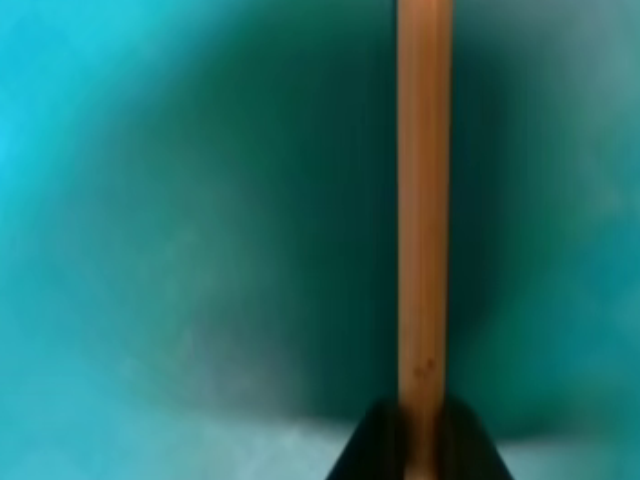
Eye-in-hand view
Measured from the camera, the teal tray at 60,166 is 0.092 metres away.
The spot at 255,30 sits 0.083 metres from the camera.
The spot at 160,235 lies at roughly 0.093 metres from the camera.
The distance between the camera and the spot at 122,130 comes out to 0.090 metres.
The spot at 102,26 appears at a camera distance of 0.086 metres.
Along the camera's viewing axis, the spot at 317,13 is 0.081 metres out.
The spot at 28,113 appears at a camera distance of 0.091 metres.
